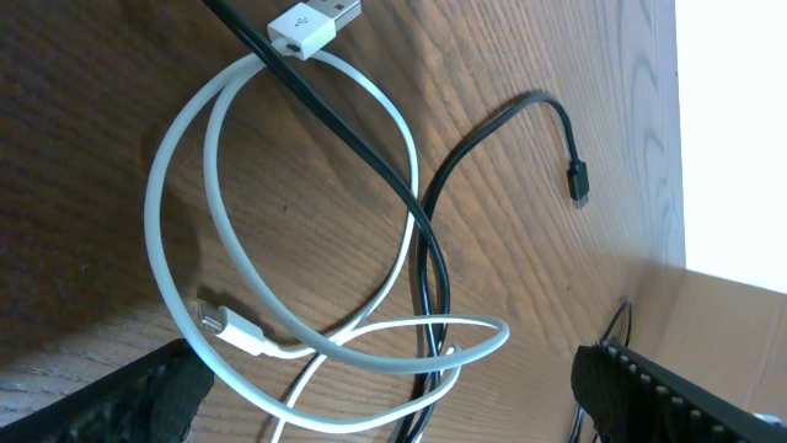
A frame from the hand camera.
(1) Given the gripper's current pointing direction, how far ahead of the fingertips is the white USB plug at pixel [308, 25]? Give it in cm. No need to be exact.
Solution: 5
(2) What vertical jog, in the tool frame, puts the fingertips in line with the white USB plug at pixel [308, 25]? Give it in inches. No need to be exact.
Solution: 3 up
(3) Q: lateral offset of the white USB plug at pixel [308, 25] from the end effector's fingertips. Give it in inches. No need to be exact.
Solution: 1 to the left
